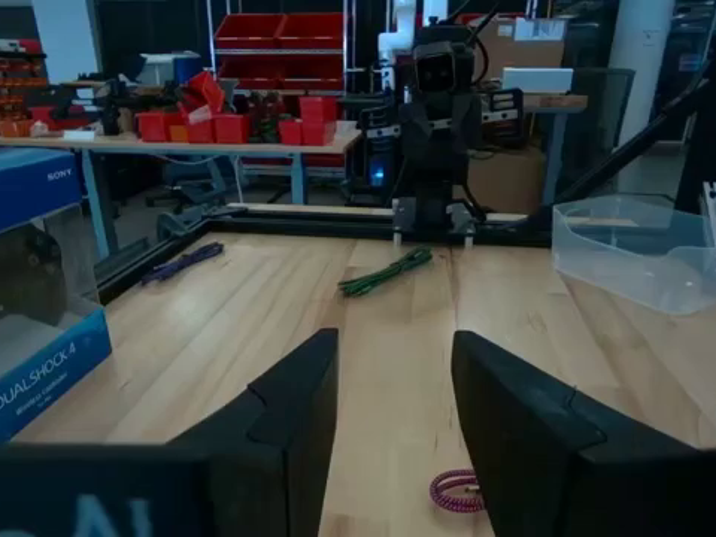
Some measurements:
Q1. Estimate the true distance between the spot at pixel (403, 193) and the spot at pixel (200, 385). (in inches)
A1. Straight line: 18.6 in.

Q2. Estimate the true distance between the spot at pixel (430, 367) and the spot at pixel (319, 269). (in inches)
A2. Straight line: 10.1 in.

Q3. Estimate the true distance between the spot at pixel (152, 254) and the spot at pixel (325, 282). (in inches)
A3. Straight line: 9.7 in.

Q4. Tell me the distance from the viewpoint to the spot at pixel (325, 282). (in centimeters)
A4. The camera is 59.2 cm from the spot at pixel (325, 282).

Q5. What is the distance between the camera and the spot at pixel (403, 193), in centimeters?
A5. Around 76.0 cm.

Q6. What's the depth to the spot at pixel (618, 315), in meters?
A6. Looks like 0.523 m.

